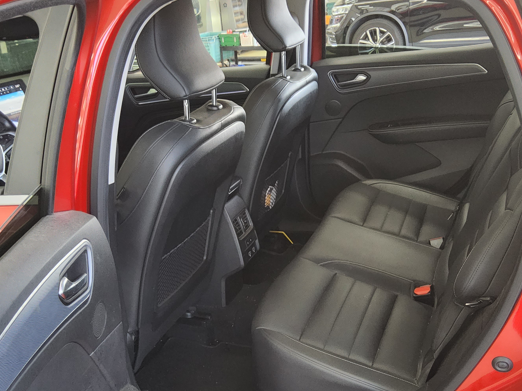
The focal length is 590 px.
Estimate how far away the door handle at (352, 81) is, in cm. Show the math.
Endpoints: (333, 79), (369, 78)
Real size: about 13.9 cm
Apparent size = sqrt((369 - 333)^2 + (79 - 78)^2) = 36 px
Distance from the camera = focal length * real size / apparent size = 590 * 13.9 / 36 = 227.8 cm
